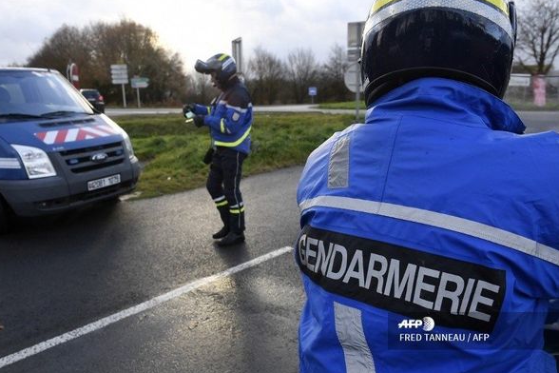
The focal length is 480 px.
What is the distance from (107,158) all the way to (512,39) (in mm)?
5551

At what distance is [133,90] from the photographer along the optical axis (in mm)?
53935

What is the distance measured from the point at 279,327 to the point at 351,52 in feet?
38.0

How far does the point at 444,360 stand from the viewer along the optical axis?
110 centimetres

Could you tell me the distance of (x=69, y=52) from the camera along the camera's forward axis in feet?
198

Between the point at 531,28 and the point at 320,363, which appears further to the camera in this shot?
the point at 531,28

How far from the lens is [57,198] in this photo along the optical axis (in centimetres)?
555

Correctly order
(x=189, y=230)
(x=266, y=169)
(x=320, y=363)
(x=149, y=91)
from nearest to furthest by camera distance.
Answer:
(x=320, y=363) → (x=189, y=230) → (x=266, y=169) → (x=149, y=91)

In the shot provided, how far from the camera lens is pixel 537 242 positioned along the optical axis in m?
1.03

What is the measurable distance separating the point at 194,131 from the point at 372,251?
1688cm

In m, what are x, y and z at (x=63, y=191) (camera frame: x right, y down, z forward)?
(-2.52, 0.06, 5.57)

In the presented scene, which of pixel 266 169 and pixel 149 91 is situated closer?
pixel 266 169

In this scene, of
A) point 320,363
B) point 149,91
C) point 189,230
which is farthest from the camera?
point 149,91

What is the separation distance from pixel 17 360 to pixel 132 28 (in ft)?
203

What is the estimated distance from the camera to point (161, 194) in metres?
7.61

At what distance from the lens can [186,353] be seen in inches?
124

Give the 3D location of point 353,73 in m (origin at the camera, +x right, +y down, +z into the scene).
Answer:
(1.98, -3.03, 12.91)

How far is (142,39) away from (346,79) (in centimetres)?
5059

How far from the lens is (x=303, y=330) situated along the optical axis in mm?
1362

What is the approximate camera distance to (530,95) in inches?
1031

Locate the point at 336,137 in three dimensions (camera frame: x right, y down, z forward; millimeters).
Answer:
(167, -145, 1421)

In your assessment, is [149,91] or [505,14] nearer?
[505,14]

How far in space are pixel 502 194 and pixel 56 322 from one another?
3516mm
